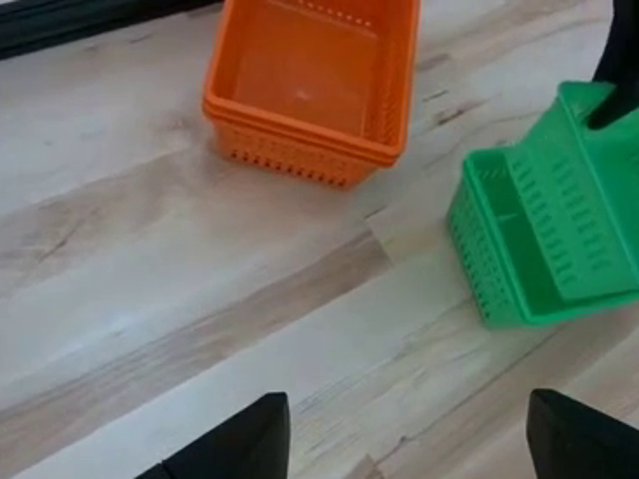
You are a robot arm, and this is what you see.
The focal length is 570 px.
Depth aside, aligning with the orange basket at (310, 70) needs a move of 4 centimeters to the left and 8 centimeters up.
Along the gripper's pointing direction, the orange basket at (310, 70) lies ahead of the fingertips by 33 centimeters.
